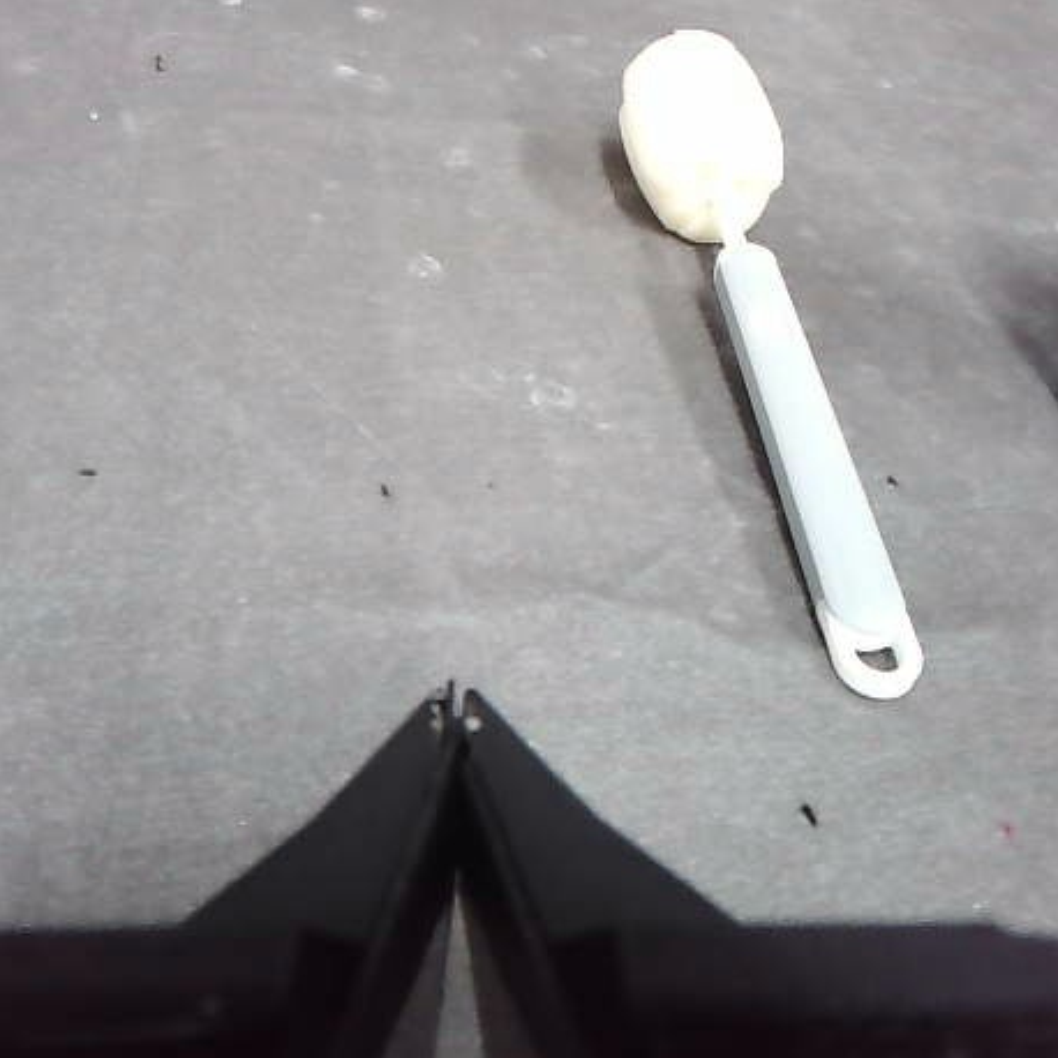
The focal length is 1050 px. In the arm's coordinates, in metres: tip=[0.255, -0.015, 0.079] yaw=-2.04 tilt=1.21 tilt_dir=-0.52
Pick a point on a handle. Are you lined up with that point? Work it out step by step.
Handle: pixel (835, 530)
Spot straight below the gripper: (396, 990)
Offset right in the image ≈ 0.104 m
Offset up in the image ≈ 0.113 m
Image right, in the arm's axes = (cos(yaw), sin(yaw)) = (cos(-2.04), sin(-2.04)) = (-0.452, -0.892)
Image up, in the arm's axes = (-sin(yaw), cos(yaw)) = (0.892, -0.452)
Move = offset right · image right + offset up · image up = 0.104 · (-0.452, -0.892) + 0.113 · (0.892, -0.452) = (0.054, -0.144) m
Target = tip + move = (0.255, -0.015) + (0.054, -0.144) = (0.309, -0.159) m
Distance to move = √(0.054² + (-0.144)²) = 0.154 m
Lined up (within 0.02 m)? 0.154 ≥ 0.02, so no
